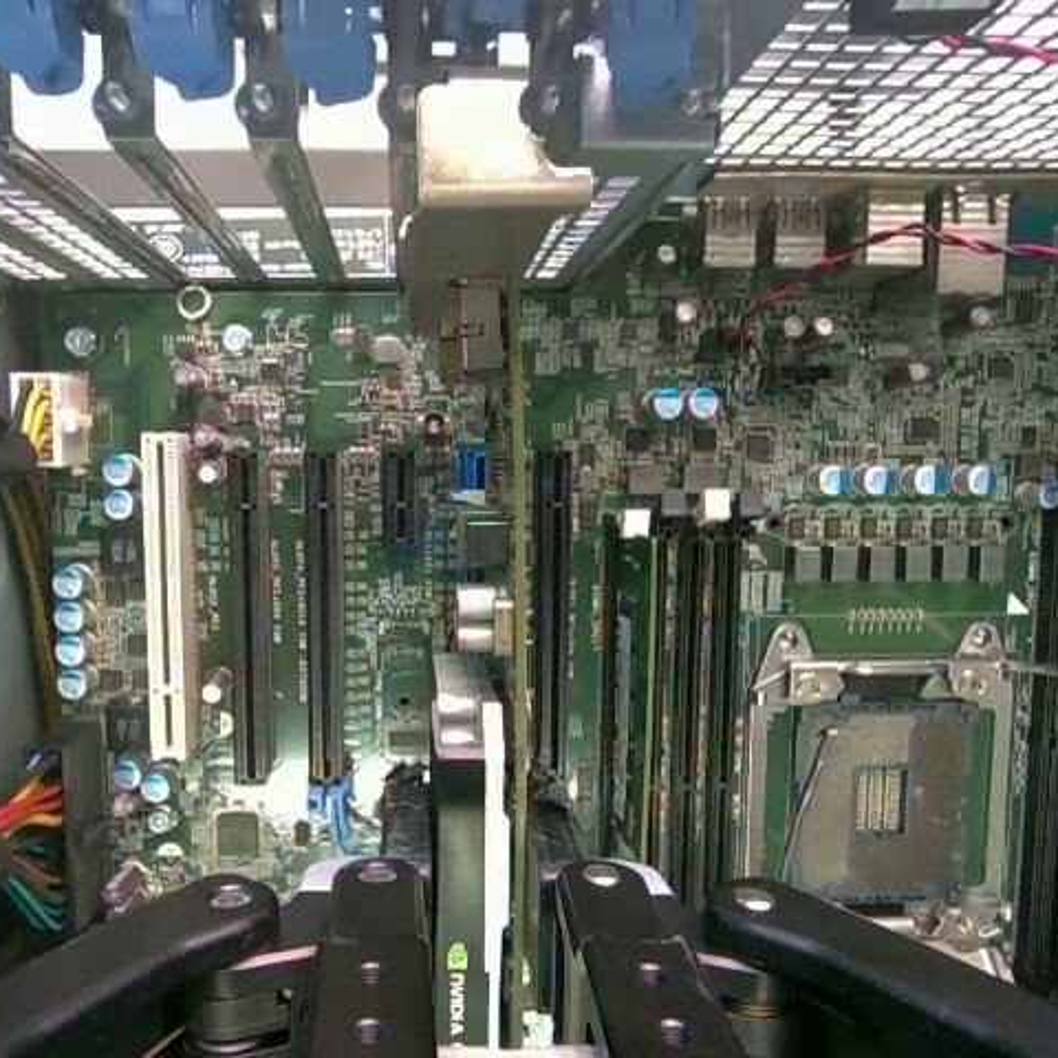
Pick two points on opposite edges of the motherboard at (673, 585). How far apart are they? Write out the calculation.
Actual size ~ 27.2 cm
Edges: (61, 565), (1037, 598)
Size in pixels = sqrt((1037 - 61)**2 + (598 - 565)**2) = 977 px
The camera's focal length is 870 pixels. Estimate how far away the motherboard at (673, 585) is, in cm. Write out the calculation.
Distance = focal length * actual size / size in pixels = 870 * 27.2 / 977 = 24.2 cm
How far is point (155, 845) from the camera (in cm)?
24.3
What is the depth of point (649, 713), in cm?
24.1
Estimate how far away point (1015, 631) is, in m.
0.244
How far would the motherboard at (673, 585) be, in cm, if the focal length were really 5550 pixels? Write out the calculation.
Distance = focal length * actual size / size in pixels = 5550 * 27.2 / 977 = 154.5 cm
